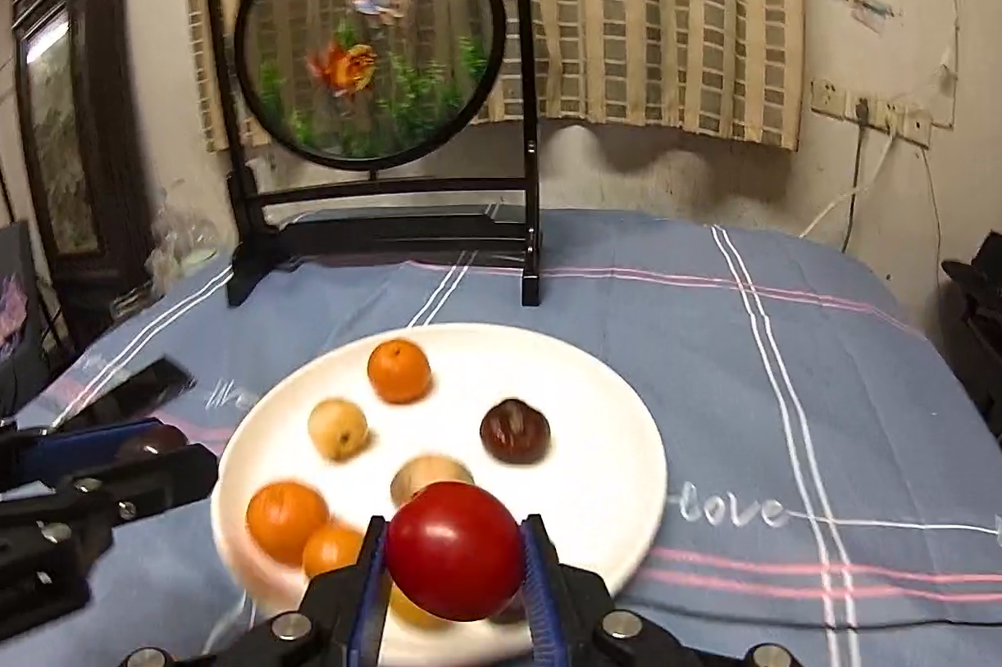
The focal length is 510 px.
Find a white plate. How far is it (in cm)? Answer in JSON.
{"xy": [595, 491], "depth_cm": 27.1}
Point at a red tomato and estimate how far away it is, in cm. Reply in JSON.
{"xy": [454, 550], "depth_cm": 10.0}
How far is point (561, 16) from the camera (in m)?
0.802
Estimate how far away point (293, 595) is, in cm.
22.6
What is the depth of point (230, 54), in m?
0.430
